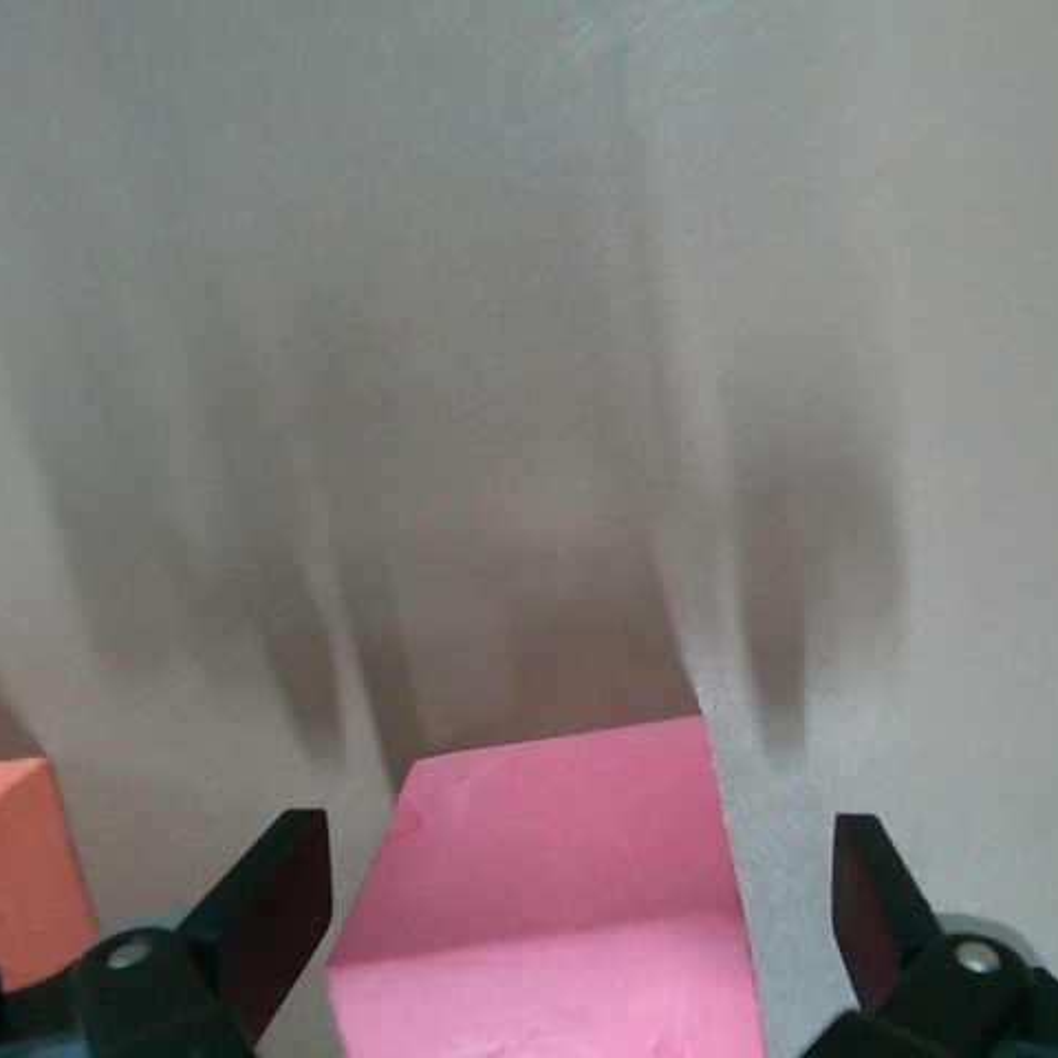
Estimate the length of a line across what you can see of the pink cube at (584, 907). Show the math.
True size ≈ 5.5 cm
Opposite edges: (336, 945), (735, 885)
Apparent size = √((735 − 336)² + (945 − 885)²) = 403 px
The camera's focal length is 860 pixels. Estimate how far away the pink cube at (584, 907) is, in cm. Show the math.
Depth = focal length × true size ÷ apparent size = 860 × 5.5 ÷ 403 = 11.7 cm
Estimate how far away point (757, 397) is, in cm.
15.6
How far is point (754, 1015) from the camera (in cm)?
11.6
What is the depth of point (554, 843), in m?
0.132
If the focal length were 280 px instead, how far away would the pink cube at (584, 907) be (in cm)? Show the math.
Depth = focal length × true size ÷ apparent size = 280 × 5.5 ÷ 403 = 3.8 cm
